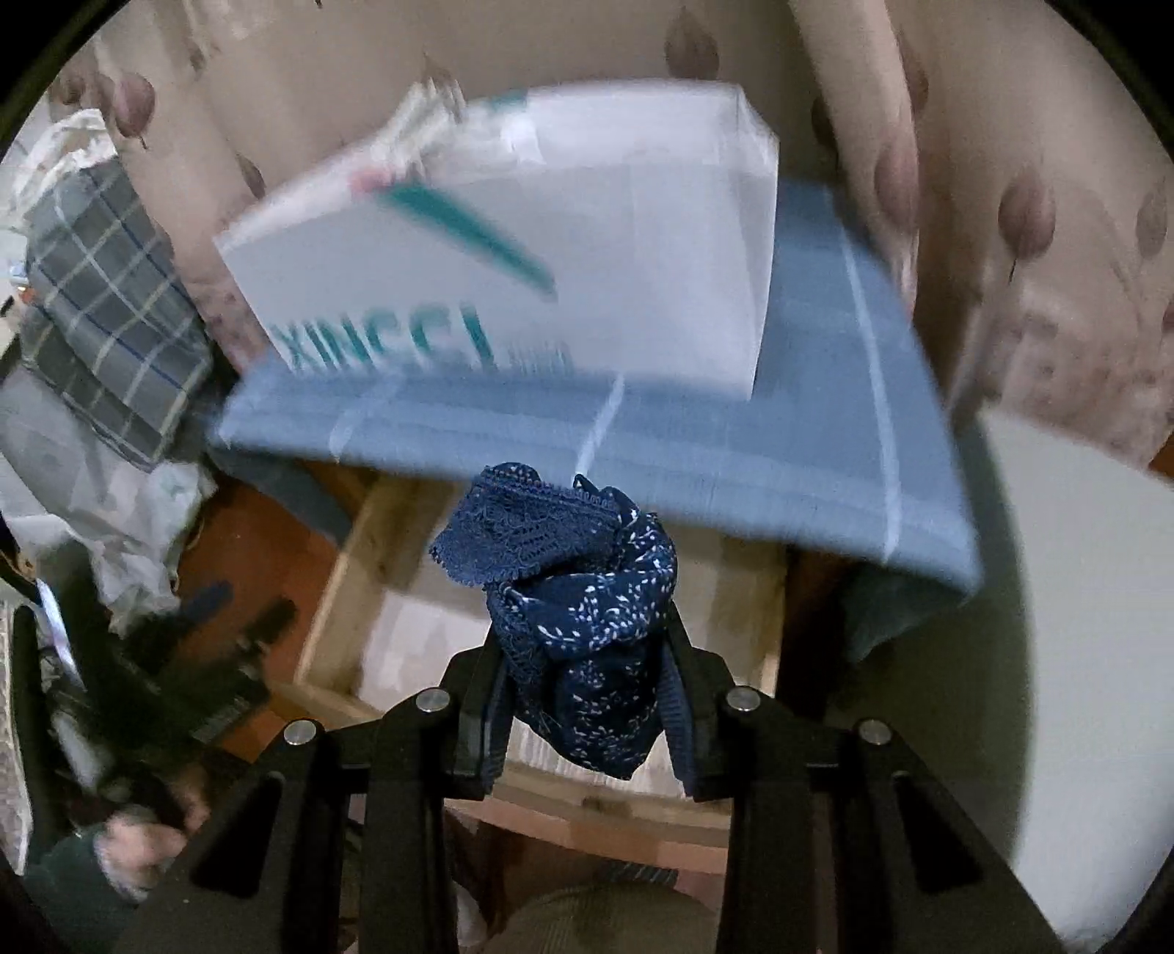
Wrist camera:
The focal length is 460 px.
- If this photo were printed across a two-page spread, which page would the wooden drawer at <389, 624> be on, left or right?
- left
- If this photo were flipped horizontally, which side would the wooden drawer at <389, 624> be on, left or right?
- right
